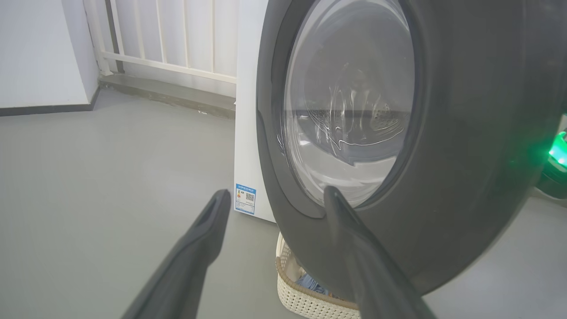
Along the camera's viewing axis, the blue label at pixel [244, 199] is 27.4 in out.
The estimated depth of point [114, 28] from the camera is 57.9 in.
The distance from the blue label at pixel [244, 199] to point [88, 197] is 21.2 in.
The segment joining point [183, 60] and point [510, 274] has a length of 78.0 in.
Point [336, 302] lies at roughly 16.0 in from the camera.
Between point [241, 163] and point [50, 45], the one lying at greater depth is point [50, 45].
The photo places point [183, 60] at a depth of 57.5 in.
